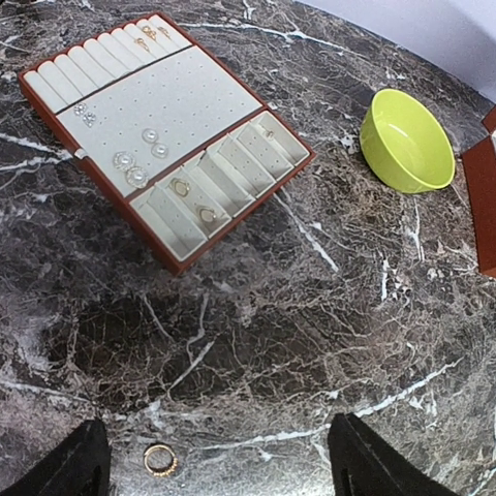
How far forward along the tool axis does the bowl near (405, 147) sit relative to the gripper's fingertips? 292 millimeters
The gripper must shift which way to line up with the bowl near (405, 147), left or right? Right
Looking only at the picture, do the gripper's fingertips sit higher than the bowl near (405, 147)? No
